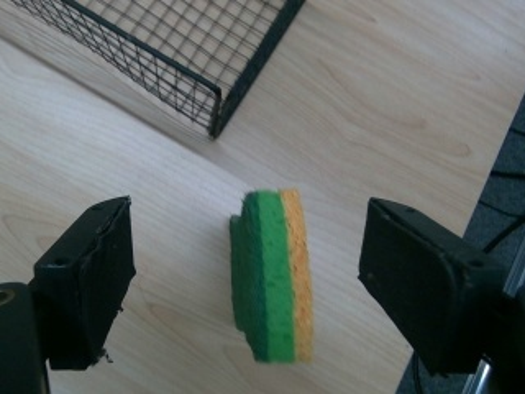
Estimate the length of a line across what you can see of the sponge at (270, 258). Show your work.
Physical size: about 7.4 cm
Edge pixels: (267, 190), (275, 361)
Size in the image = sqrt((275 - 267)^2 + (361 - 190)^2) = 171 px
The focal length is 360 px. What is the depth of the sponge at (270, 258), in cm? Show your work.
Distance = focal length * physical size / size in the image = 360 * 7.4 / 171 = 15.6 cm
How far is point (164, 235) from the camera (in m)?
0.25
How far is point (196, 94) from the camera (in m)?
0.27
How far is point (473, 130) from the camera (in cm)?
28.1
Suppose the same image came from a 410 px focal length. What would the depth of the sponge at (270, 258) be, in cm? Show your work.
Distance = focal length * physical size / size in the image = 410 * 7.4 / 171 = 17.7 cm
